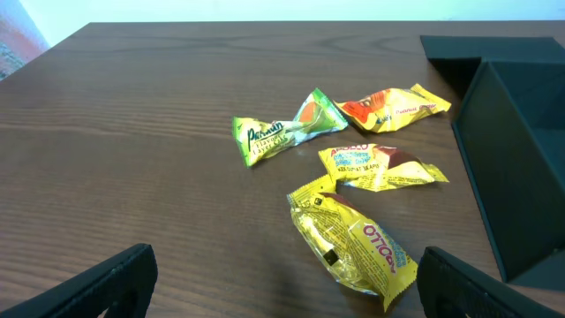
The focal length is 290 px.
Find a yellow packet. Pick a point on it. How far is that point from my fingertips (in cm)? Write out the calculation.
Where the fingertips would meet: at (281, 261), depth ≈ 9.5 cm
Yellow packet: at (367, 261), depth ≈ 19.9 cm
Forward = object depth − fingertip depth = 19.9 − 9.5 = 10.4 cm
Right of the fingertips ≈ 5.9 cm
Down from the fingertips ≈ 3.8 cm
Distance = √(forward² + right² + down²) = √(10.4² + 5.9² + 3.8²) = 12.5 cm
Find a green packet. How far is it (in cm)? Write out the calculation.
Pixel: (263, 138)
Edges: (238, 143), (333, 105)
Size in pixels = √((333 − 238)² + (143 − 105)²) = 102 px
True size ≈ 11.2 cm
Distance = focal length × true size / size in pixels = 290 × 11.2 / 102 = 31.8 cm
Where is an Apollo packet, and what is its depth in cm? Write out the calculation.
Pixel: (373, 167)
Edges: (381, 146), (385, 189)
Size in pixels = √((385 − 381)² + (189 − 146)²) = 43 px
True size ≈ 4.1 cm
Distance = focal length × true size / size in pixels = 290 × 4.1 / 43 = 27.7 cm
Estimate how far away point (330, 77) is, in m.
0.41
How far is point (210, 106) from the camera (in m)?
0.38
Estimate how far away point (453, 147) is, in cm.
30.6
